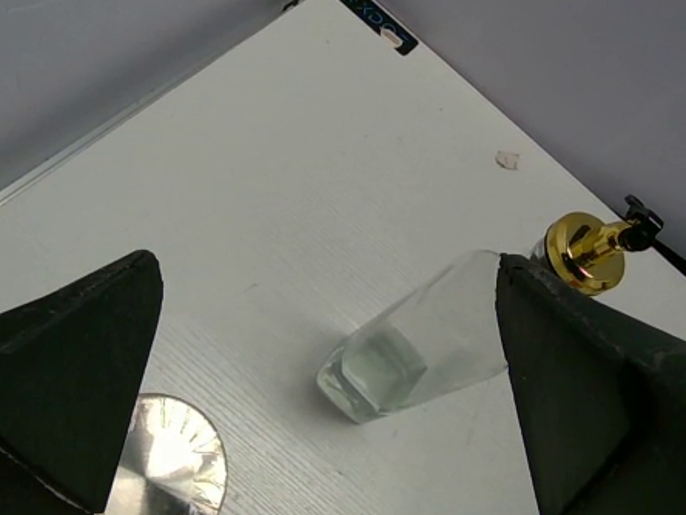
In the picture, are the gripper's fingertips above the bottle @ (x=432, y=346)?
Yes.

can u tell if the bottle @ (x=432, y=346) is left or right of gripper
Right.

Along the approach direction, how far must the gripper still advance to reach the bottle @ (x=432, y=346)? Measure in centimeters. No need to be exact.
About 6 centimeters.

